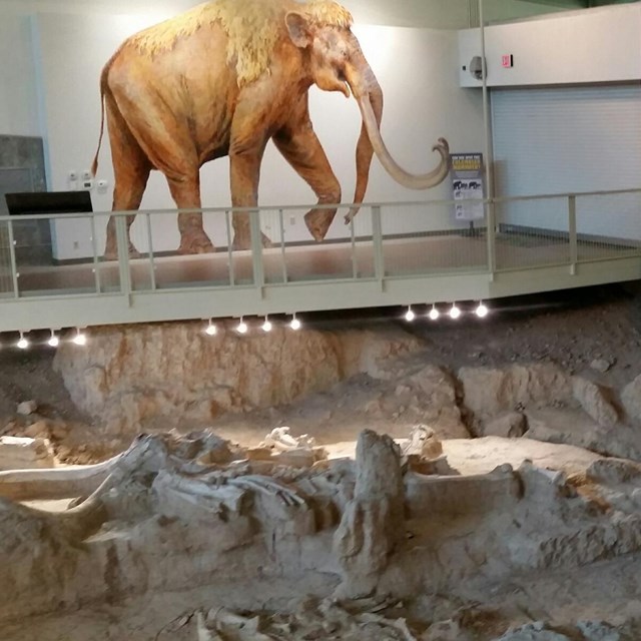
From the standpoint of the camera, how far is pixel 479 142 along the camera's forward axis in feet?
65.8

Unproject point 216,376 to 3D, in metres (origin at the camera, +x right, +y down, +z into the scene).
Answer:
(-1.62, 0.87, 17.25)

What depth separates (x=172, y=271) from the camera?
51.7ft

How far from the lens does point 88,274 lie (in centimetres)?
1534

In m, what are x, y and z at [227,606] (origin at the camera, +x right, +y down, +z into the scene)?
(-0.95, 2.93, 11.34)

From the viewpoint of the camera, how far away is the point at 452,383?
1728cm

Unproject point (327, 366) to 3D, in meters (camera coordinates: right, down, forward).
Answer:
(0.10, 0.73, 17.73)

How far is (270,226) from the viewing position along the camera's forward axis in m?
15.5

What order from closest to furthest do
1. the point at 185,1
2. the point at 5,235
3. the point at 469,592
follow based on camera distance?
the point at 469,592 < the point at 5,235 < the point at 185,1

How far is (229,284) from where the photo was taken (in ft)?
51.0

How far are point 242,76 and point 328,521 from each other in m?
7.98

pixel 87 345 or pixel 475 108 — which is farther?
pixel 475 108

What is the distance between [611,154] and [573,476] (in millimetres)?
6209

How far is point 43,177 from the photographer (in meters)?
17.8

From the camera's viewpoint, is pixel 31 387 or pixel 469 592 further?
pixel 31 387

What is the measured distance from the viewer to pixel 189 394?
17.1m

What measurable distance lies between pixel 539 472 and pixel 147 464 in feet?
14.8

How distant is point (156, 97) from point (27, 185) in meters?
2.59

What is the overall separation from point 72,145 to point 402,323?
19.9 feet

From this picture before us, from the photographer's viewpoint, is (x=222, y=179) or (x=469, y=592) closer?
(x=469, y=592)

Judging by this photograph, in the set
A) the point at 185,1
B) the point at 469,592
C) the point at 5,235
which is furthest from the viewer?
the point at 185,1

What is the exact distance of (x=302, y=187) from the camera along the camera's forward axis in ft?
61.6

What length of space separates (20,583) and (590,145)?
11.6 metres
